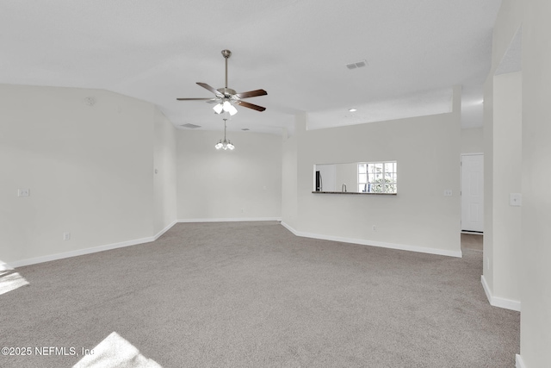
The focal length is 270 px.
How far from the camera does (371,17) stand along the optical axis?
2.70 meters

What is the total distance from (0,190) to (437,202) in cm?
701

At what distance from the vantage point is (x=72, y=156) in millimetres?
4582

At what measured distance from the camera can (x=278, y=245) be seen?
5352 millimetres

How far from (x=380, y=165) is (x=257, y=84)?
120 inches

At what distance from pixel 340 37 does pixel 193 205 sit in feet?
22.2

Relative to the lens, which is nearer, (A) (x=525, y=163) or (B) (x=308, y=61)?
(A) (x=525, y=163)

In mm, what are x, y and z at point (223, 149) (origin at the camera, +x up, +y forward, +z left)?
(1104, 8594, 1669)

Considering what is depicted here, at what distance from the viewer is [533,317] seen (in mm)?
1548

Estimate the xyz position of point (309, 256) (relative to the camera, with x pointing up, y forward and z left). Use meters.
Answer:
(-1.22, 4.51, -0.57)

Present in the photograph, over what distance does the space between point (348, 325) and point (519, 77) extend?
2.87 meters

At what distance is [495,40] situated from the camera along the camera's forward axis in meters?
2.76

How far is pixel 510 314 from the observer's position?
252cm

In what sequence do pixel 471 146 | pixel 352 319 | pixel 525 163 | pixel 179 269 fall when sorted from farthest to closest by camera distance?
pixel 471 146 > pixel 179 269 > pixel 352 319 > pixel 525 163

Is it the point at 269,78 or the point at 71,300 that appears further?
the point at 269,78

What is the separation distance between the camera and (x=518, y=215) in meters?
2.53

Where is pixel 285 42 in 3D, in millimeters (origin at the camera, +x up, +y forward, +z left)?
(1669, 3170, -117)

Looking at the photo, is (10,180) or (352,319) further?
(10,180)

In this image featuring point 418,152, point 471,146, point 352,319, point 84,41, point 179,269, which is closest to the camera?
point 352,319

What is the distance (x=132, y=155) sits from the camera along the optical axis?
5277mm

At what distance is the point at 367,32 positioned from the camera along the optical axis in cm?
296

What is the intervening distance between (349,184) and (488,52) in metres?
3.30

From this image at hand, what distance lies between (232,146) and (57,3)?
517 centimetres
